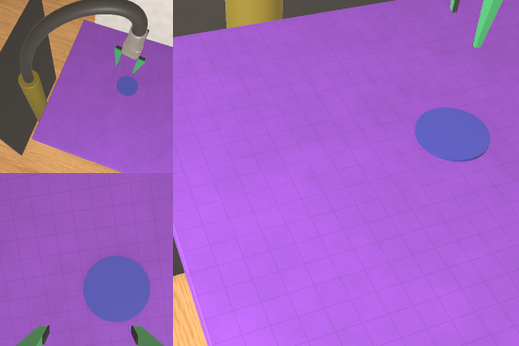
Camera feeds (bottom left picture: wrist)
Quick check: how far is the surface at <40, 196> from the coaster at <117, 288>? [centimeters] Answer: 16.1 centimeters
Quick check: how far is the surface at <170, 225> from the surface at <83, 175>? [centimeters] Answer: 13.4 centimeters
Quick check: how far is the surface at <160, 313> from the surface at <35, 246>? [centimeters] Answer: 19.6 centimeters
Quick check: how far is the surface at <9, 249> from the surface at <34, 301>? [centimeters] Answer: 7.8 centimeters
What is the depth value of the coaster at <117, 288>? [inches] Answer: 10.9 inches
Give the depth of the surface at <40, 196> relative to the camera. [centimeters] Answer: 27.2 centimeters
